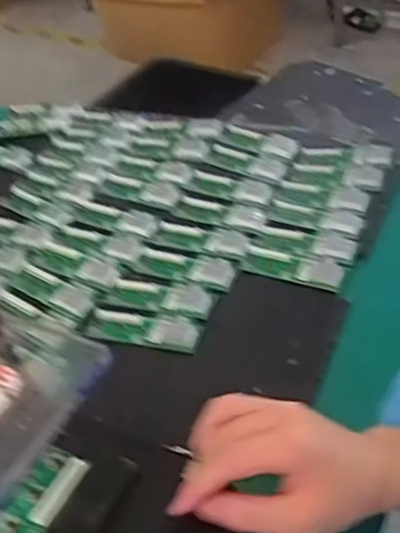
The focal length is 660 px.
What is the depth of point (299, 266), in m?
0.624
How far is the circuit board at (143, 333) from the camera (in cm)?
58.4
